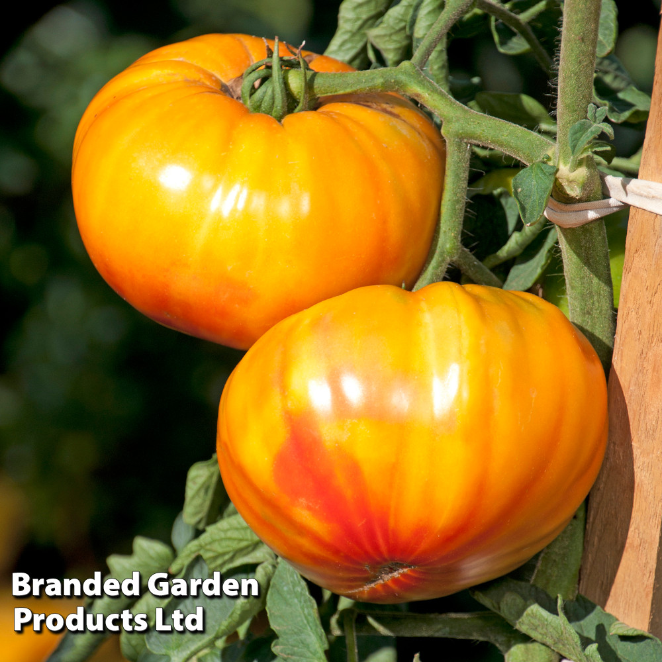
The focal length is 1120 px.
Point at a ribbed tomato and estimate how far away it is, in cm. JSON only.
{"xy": [414, 436], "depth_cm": 26.7}
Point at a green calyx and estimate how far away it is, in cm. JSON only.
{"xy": [275, 85], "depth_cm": 30.5}
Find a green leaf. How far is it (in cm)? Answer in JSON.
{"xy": [224, 546], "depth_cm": 33.9}
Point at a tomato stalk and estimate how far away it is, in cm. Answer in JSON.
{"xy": [433, 102], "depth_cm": 30.4}
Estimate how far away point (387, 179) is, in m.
0.303
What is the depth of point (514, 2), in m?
0.363
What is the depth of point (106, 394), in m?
0.396
